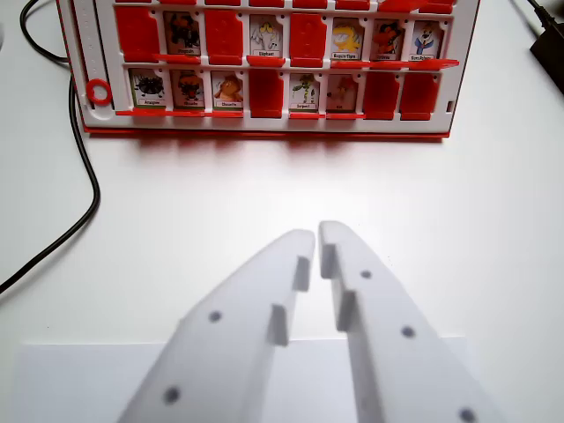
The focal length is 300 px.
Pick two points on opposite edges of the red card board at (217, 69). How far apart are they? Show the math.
Real size ≈ 30.7 cm
Edges: (70, 69), (464, 69)
Apparent size = 464 - 70 = 394 px
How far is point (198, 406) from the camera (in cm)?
4.7
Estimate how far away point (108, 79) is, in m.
0.237
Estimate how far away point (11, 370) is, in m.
0.186
